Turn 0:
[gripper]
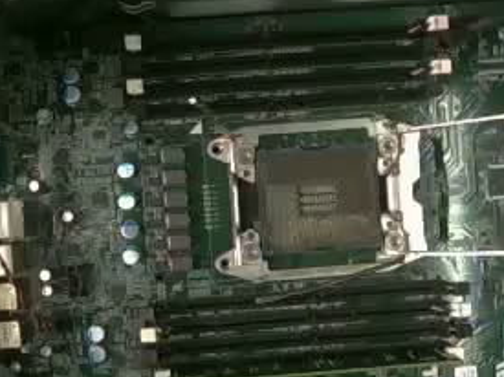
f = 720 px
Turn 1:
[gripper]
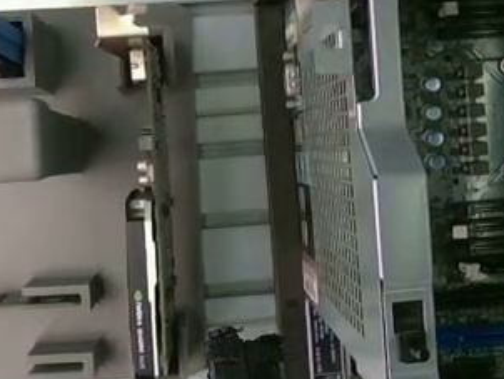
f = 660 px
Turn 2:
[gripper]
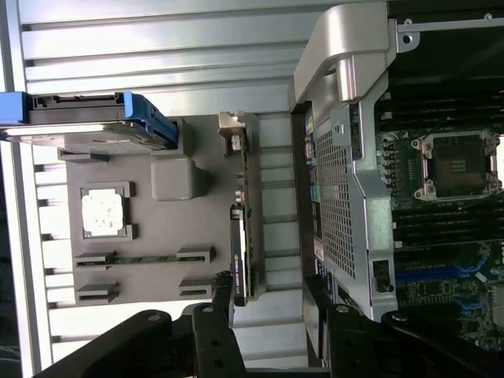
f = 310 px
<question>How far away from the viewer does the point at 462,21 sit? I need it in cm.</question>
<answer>18.8 cm.</answer>
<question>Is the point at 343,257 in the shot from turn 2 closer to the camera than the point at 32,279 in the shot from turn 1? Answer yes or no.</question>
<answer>Yes.</answer>
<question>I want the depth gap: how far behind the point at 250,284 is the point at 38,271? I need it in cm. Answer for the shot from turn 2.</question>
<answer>7.1 cm.</answer>
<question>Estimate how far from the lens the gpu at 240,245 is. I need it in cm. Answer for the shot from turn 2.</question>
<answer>27.9 cm.</answer>
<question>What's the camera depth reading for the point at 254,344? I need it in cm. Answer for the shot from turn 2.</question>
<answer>36.3 cm.</answer>
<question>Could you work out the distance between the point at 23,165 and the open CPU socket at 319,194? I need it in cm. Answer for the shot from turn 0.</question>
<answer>14.5 cm.</answer>
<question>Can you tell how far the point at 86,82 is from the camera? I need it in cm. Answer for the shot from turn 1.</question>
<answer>35.9 cm.</answer>
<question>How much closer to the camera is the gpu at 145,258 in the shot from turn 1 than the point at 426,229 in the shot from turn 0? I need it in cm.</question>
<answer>5.8 cm.</answer>
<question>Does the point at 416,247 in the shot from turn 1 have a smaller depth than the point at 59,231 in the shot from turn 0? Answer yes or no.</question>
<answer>Yes.</answer>
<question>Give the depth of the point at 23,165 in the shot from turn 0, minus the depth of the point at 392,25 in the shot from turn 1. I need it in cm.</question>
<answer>12.2 cm.</answer>
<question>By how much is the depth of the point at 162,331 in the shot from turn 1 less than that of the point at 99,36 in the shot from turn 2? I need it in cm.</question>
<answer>5.7 cm.</answer>
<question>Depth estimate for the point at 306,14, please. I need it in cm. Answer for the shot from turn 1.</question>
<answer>30.7 cm.</answer>
